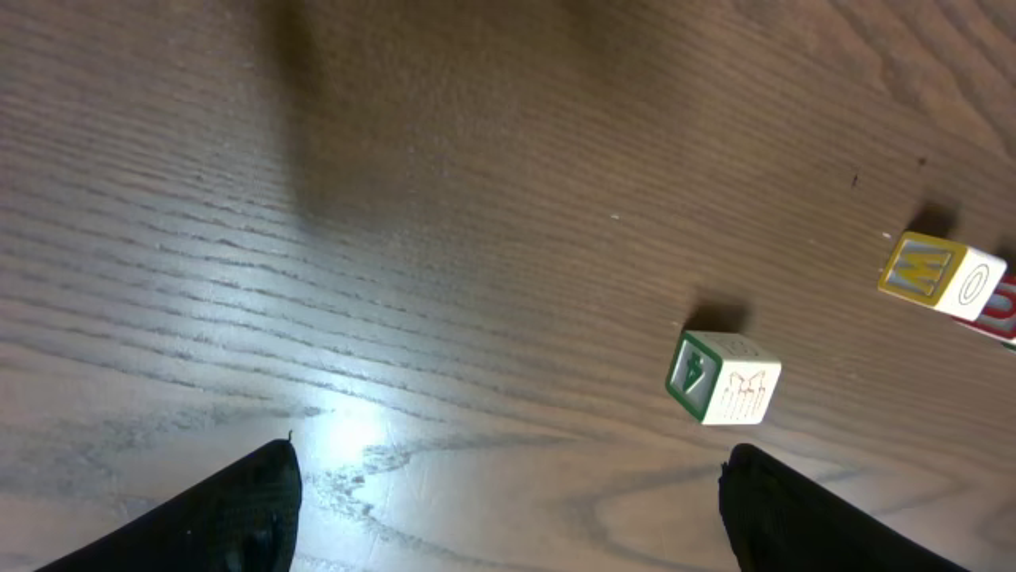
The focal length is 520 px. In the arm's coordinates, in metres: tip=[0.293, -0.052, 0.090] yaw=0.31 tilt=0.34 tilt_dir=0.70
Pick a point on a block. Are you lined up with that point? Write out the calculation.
Block: at (723, 377)
Spot straight below the gripper: (421, 293)
Gap right in the picture ≈ 0.112 m
Gap up in the picture ≈ -0.035 m
Picture right, in the arm's axes = (cos(yaw), sin(yaw)) = (cos(0.31), sin(0.31)) = (0.952, 0.305)
Picture up, in the arm's axes = (-sin(yaw), cos(yaw)) = (-0.305, 0.952)
Move = gap right × picture right + gap up × picture up = 0.112 × (0.952, 0.305) + (-0.035) × (-0.305, 0.952) = (0.117, 0.001) m
Goal = tip + move = (0.293, -0.052) + (0.117, 0.001) = (0.410, -0.051) m
Length of the move = √(0.117² + 0.001²) = 0.117 m
Lined up (within 0.02 m)? 0.117 ≥ 0.02, so no
